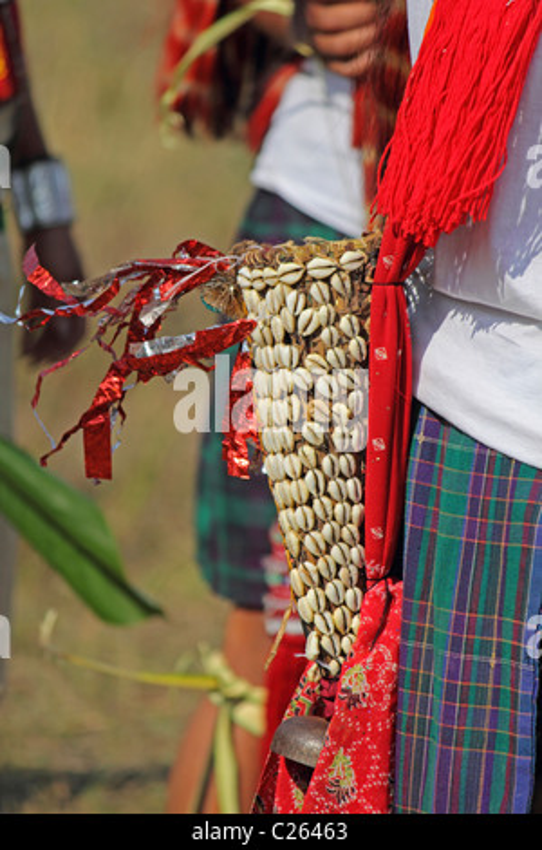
From where this photo was taken, how far away is the white t-shirt at 315,151?
Around 212 cm.
What's the depth to the plaid skirt at 239,498?
Around 223 cm.
how long is the plaid skirt at 239,498 actually, not in the image
Around 51 cm.
I want to know how far the white t-shirt at 315,151 is from the plaid skirt at 239,498.
Around 44 cm.
